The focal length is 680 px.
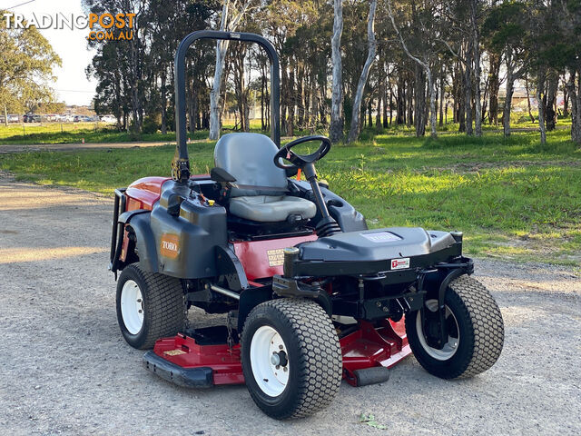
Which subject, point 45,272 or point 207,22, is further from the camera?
point 207,22

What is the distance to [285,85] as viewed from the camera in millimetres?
54375

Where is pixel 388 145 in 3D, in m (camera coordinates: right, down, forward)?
(4.31, -3.19, 30.06)

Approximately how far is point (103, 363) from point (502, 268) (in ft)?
15.3

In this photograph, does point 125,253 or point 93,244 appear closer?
point 125,253

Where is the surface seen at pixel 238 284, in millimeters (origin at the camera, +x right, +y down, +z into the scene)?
(-323, 413, 4211)

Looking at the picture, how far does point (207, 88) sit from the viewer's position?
5644 cm

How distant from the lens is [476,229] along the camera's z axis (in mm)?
10086

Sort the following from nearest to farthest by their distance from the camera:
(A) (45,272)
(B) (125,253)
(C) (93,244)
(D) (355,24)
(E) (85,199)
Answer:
(B) (125,253) → (A) (45,272) → (C) (93,244) → (E) (85,199) → (D) (355,24)

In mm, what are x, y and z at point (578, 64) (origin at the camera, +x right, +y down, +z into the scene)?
(10061, -5371, 23750)

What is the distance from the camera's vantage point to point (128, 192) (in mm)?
5488

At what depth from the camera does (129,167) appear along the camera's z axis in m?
20.8

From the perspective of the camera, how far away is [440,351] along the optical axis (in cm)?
435

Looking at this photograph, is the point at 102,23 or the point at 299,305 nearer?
the point at 299,305

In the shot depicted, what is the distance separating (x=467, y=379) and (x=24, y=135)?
51.5 metres

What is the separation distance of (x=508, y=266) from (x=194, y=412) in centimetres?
487

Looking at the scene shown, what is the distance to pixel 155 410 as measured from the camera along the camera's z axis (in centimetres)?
392

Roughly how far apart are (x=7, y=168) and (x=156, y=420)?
20.0 metres

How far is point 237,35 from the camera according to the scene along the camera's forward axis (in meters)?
5.00

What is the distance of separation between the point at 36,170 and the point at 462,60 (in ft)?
75.7

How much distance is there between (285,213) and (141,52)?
50538 millimetres

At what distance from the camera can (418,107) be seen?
39188 mm

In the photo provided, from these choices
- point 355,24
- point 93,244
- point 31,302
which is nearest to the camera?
point 31,302
